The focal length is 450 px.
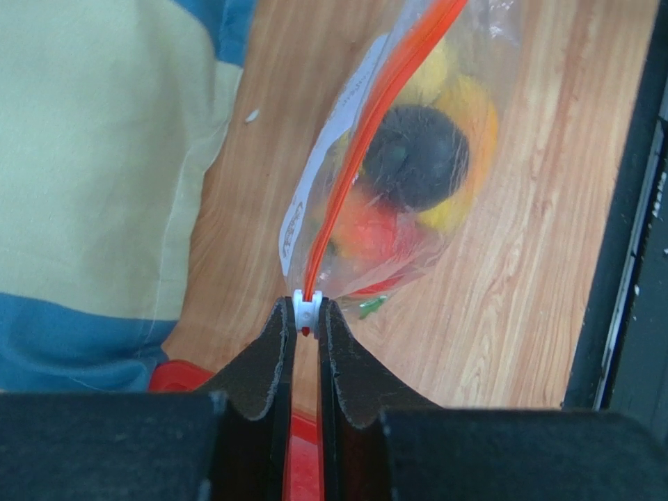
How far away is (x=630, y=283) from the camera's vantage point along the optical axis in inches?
16.31

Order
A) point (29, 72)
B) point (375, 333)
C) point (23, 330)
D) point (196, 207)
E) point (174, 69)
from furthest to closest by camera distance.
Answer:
1. point (375, 333)
2. point (196, 207)
3. point (174, 69)
4. point (23, 330)
5. point (29, 72)

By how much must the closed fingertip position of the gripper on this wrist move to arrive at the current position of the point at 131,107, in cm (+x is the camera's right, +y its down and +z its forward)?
(-11.1, -10.5, 11.1)

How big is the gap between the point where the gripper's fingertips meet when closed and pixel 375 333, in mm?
250

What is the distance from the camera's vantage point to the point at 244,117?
389mm

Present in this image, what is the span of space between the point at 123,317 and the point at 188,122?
139 mm

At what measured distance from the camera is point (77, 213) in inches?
10.04

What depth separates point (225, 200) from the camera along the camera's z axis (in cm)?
38.3

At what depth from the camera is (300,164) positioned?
0.39 metres

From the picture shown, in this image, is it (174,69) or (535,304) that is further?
(535,304)

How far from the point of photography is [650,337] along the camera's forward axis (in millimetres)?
410

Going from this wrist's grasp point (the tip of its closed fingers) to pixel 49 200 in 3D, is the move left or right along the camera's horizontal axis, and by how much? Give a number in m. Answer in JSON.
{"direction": "left", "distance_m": 0.153}

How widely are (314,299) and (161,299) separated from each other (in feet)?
0.68

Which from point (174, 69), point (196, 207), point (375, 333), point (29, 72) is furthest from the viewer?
point (375, 333)

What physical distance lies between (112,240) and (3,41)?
11.9 cm

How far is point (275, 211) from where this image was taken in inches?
15.19

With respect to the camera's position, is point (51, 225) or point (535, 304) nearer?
point (51, 225)

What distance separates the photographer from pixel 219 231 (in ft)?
1.25

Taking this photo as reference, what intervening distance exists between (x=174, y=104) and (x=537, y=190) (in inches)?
12.28

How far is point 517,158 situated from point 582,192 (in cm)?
6.7

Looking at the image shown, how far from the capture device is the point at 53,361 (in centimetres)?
26.5

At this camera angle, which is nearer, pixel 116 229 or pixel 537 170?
pixel 116 229

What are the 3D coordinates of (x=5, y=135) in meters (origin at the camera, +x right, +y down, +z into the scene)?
(-0.177, -0.062, 0.232)

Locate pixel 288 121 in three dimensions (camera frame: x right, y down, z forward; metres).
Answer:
(-0.040, -0.112, 0.392)

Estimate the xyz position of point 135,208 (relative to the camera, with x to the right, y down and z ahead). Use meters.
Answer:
(-0.127, -0.027, 0.283)

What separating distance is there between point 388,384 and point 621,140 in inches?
17.30

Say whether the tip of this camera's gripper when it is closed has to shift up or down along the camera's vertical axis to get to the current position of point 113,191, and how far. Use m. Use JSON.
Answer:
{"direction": "up", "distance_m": 0.056}
